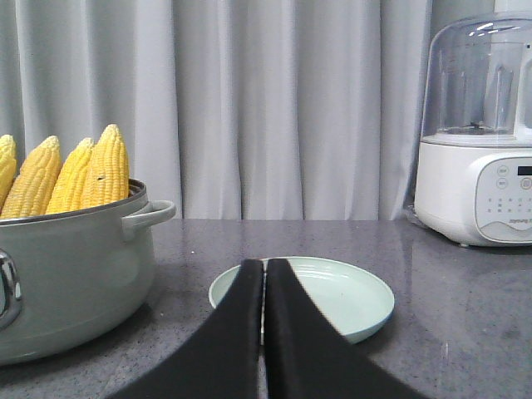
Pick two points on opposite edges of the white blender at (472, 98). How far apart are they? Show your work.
True span ~ 36.2 cm
Endpoints: (472, 18), (472, 244)
Span in pixels = 244 - 18 = 226 px
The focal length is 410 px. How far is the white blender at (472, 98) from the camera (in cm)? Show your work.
Distance from the camera = focal length * true span / span in pixels = 410 * 36.2 / 226 = 65.7 cm
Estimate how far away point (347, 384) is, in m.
0.06
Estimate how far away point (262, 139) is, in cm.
84.2
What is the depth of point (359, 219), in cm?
85.3
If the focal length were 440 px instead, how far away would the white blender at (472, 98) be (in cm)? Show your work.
Distance from the camera = focal length * true span / span in pixels = 440 * 36.2 / 226 = 70.5 cm
